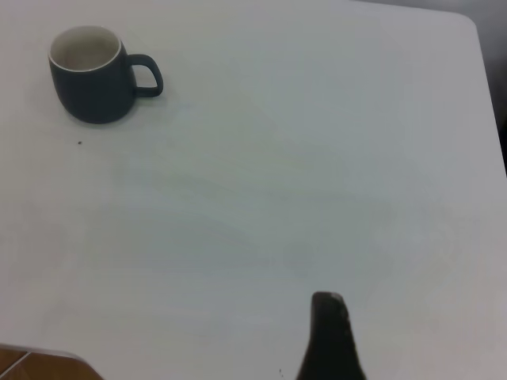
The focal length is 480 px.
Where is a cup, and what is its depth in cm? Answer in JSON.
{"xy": [90, 62], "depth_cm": 56.3}
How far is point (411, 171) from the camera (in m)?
0.585
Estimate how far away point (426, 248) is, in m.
0.531
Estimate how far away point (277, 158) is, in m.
0.590
